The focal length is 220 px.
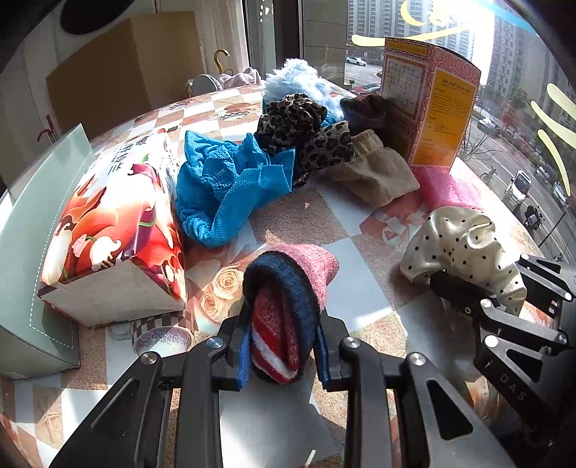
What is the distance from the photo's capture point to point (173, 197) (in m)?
0.157

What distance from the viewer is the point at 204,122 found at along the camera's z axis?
12.53 inches

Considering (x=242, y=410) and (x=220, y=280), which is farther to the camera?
(x=220, y=280)

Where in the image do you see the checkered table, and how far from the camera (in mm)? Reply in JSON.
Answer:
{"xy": [306, 216], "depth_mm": 175}

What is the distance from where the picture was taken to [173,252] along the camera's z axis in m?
0.128

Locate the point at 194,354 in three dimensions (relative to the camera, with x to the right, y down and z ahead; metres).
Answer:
(-0.033, 0.040, 0.071)

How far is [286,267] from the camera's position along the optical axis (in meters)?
0.087

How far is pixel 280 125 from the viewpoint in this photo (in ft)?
0.527

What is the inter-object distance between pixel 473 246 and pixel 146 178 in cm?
20.1

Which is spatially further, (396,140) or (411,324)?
(396,140)

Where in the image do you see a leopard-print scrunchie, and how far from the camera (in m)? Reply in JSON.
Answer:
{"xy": [299, 126], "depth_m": 0.154}

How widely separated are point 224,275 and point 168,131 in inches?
12.84

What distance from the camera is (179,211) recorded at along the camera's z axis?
0.147 m

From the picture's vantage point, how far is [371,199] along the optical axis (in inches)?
6.73

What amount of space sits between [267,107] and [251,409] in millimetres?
220

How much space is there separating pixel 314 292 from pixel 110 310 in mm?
122

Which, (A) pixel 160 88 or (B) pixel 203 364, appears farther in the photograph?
(A) pixel 160 88

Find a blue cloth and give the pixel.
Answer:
(227, 184)

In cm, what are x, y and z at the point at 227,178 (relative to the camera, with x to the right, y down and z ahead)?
(-3.7, -4.6, 14.0)

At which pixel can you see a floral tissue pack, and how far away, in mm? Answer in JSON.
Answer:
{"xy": [115, 230], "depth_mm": 85}

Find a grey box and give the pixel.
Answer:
[32,245]

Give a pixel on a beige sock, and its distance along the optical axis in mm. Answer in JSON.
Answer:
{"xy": [374, 173], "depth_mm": 168}

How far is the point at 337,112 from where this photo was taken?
0.207m
